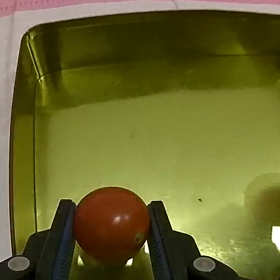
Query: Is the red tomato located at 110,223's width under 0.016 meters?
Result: No.
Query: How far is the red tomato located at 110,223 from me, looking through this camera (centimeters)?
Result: 10 centimeters.
